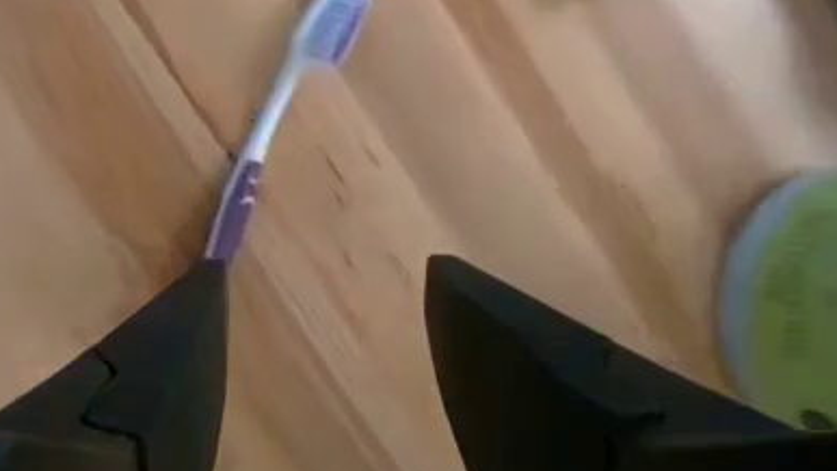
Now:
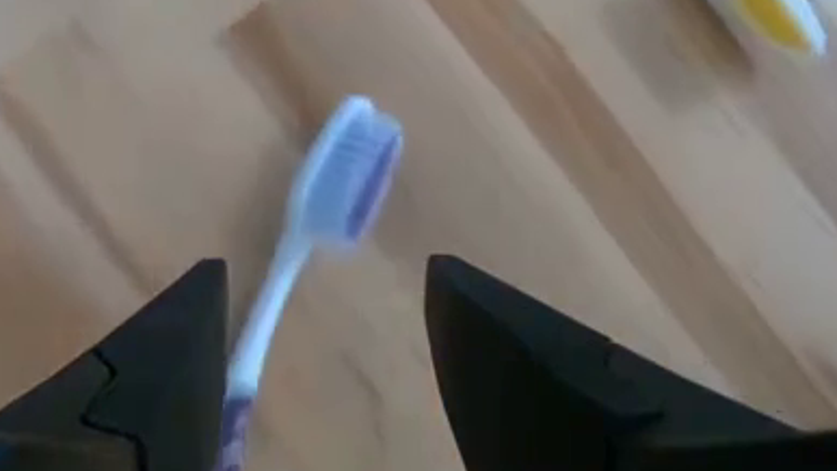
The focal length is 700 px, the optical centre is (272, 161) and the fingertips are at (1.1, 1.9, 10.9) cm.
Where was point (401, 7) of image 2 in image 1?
out of view
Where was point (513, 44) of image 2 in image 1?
out of view
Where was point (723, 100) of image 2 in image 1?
[570, 9]
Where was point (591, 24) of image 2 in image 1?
out of view
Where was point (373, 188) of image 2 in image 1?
[349, 33]
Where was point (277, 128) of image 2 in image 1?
out of view
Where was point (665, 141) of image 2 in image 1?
[533, 31]
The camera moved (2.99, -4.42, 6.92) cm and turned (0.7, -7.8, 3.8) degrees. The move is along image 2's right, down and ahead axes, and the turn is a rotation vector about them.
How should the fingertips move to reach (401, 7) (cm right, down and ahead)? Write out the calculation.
In image 1: out of view, so can't triangulate
Depth by eye ≈ 15.4 cm
Right of the camera = (x − centre x) × depth / focal length = (401 − 272) × 15.4 / 700 = 2.8 cm
Down from the camera = (y − centre y) × depth / focal length = (7 − 161) × 15.4 / 700 = -3.4 cm
Offset = (right, down, depth) − fingertips = (2.8, -3.4, 15.4) − (1.1, 1.9, 10.9) = (1.7, -5.3, 4.5) cm
Would the fingertips close on that exact spot? no
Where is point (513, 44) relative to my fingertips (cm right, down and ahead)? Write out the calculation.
In image 1: out of view, so can't triangulate
Depth by eye ≈ 15.5 cm
Right of the camera = (x − centre x) × depth / focal length = (513 − 272) × 15.5 / 700 = 5.3 cm
Down from the camera = (y − centre y) × depth / focal length = (44 − 161) × 15.5 / 700 = -2.6 cm
Offset = (right, down, depth) − fingertips = (5.3, -2.6, 15.5) − (1.1, 1.9, 10.9) = (4.2, -4.5, 4.6) cm
Would the fingertips close on that exact spot? no
